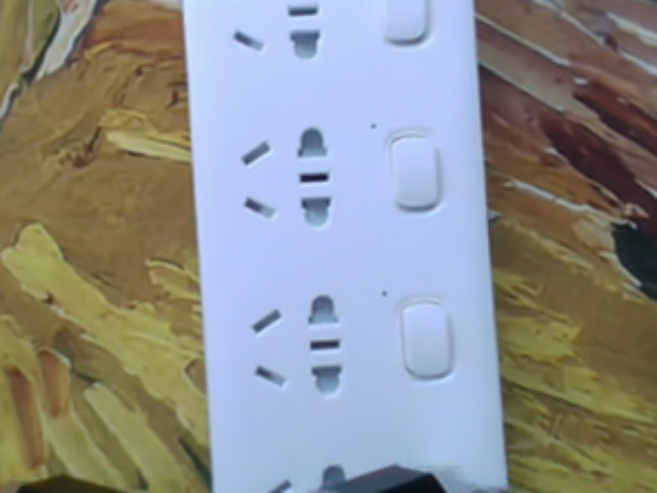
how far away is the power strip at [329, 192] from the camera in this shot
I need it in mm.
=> around 250 mm
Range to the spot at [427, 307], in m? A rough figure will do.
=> around 0.25 m
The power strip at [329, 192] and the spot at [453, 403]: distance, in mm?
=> around 61 mm
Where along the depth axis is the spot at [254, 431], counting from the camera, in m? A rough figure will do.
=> around 0.25 m
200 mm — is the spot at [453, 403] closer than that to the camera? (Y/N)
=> N
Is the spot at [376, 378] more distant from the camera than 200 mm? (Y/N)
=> Y
